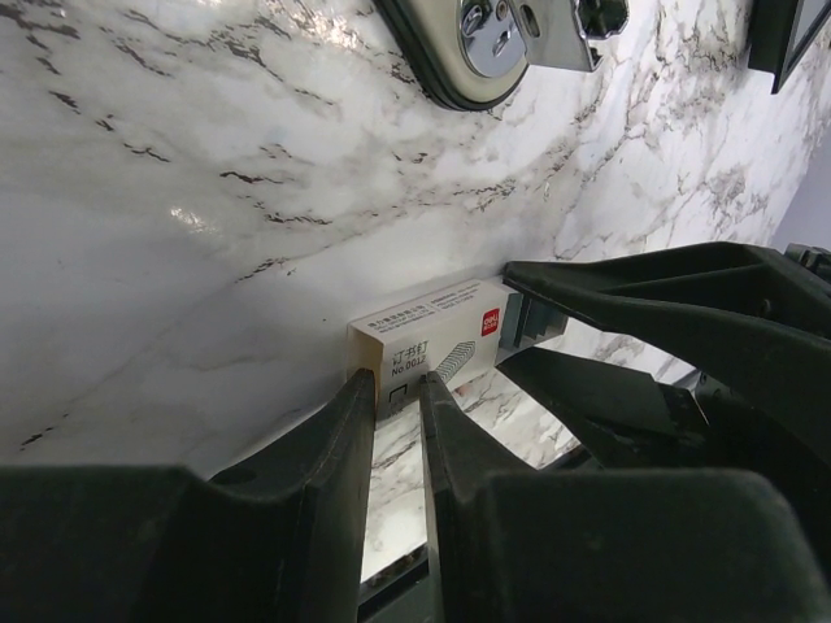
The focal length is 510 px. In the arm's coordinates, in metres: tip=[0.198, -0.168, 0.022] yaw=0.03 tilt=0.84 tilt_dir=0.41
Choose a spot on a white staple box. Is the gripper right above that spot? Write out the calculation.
White staple box: at (435, 339)
Going straight down, the gripper lands at: (397, 381)
Offset right in the picture ≈ 0.011 m
Offset up in the picture ≈ 0.011 m
Picture right, in the arm's axes = (cos(yaw), sin(yaw)) = (cos(0.03), sin(0.03)) = (1.000, 0.030)
Picture up, in the arm's axes = (-sin(yaw), cos(yaw)) = (-0.030, 1.000)
Move = offset right · picture right + offset up · picture up = 0.011 · (1.000, 0.030) + 0.011 · (-0.030, 1.000) = (0.011, 0.011) m
New position = tip + move = (0.198, -0.168) + (0.011, 0.011) = (0.209, -0.157) m
Length of the move = √(0.011² + 0.011²) = 0.016 m
Lined up (within 0.02 m)? 0.016 < 0.02, so yes
